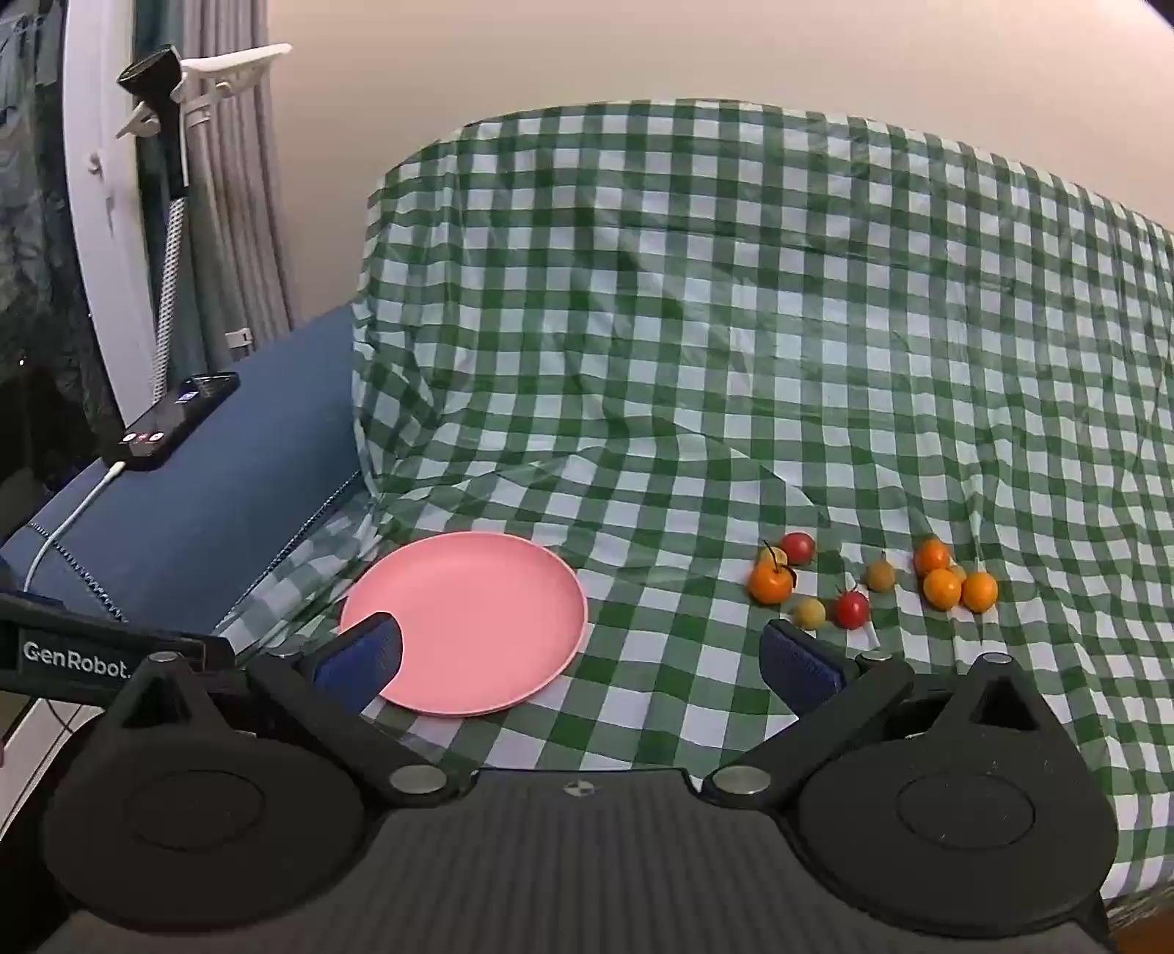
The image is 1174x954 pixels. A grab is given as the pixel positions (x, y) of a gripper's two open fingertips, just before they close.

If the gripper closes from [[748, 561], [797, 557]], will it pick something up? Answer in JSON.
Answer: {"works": false, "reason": "blocked"}

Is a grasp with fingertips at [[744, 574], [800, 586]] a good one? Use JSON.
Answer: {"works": true}

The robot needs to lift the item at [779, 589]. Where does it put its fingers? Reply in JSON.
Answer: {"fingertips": [[747, 564], [807, 586]]}

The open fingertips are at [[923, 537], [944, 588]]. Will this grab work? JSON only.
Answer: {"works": false, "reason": "finger_hits_object"}

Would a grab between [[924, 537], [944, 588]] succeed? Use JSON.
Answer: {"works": false, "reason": "finger_hits_object"}

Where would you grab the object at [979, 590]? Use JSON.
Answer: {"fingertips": [[905, 566], [960, 557]]}

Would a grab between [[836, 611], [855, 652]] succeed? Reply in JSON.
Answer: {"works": false, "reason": "finger_hits_object"}

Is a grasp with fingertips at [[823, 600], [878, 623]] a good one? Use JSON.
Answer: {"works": true}

